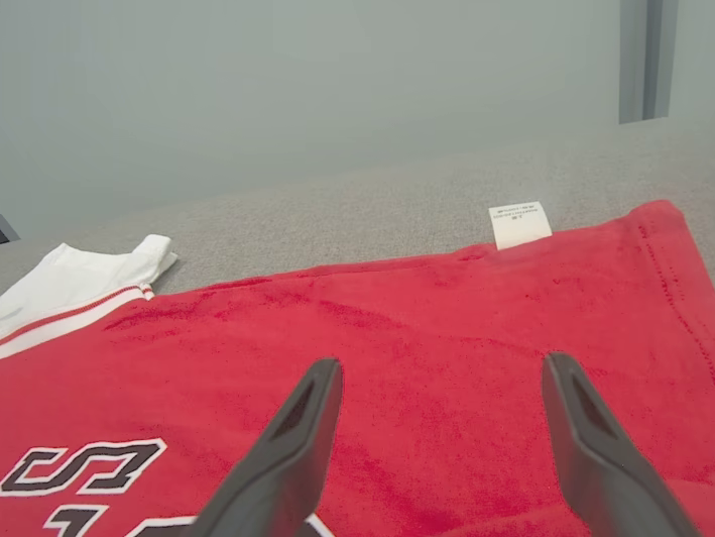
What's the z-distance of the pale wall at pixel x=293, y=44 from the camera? About 66.7 cm.
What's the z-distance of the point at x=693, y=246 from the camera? About 18.7 cm.
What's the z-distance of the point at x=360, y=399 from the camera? About 18.5 cm.
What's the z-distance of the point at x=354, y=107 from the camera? About 69.3 cm.
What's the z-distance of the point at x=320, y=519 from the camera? About 15.0 cm.
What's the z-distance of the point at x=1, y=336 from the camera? About 28.7 cm.
